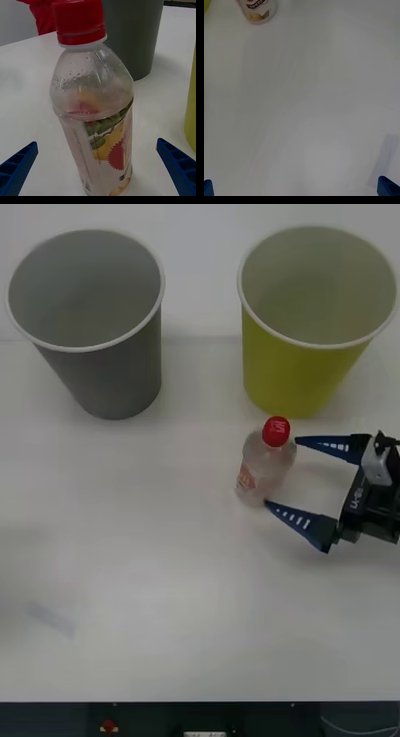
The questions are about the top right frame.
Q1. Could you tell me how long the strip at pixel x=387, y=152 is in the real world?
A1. Somewhere around 8.4 centimetres.

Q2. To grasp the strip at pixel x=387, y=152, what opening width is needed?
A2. The strip at pixel x=387, y=152: about 2.0 centimetres.

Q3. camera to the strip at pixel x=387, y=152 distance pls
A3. Depth: 32.2 centimetres.

